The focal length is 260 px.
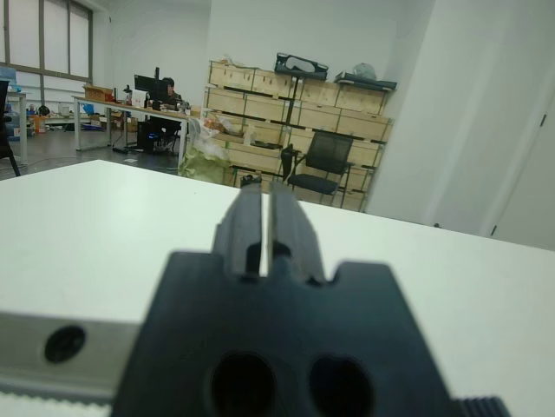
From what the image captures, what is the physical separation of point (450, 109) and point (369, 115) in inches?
23.86

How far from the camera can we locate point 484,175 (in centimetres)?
208.0

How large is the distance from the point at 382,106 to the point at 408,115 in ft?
1.202

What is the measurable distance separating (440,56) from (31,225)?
264.4 centimetres

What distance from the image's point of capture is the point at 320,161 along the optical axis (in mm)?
2237

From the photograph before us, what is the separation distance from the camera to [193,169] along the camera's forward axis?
2.156 meters

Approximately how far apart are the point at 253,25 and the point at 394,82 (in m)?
1.550

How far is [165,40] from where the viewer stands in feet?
11.775

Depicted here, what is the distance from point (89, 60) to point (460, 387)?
18.671ft

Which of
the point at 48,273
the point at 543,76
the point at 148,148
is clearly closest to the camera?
the point at 48,273

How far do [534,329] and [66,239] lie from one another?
581 mm

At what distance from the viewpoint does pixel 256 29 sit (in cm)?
269.9

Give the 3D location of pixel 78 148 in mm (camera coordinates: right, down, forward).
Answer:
(-2161, -726, 3002)

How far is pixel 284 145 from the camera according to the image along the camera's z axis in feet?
8.005

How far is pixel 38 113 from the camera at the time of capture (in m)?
3.429

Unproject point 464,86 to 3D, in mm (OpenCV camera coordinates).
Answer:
(1580, -963, 1972)

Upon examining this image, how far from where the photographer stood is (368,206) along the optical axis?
2.436 metres

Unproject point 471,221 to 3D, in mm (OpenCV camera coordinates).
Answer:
(1809, 105, 2198)

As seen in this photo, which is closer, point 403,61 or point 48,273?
point 48,273

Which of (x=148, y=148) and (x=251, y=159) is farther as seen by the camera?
(x=148, y=148)

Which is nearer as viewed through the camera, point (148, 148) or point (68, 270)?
point (68, 270)

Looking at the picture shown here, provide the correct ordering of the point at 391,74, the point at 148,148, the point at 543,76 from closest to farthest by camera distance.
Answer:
the point at 543,76 → the point at 391,74 → the point at 148,148

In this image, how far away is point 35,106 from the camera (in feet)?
12.060
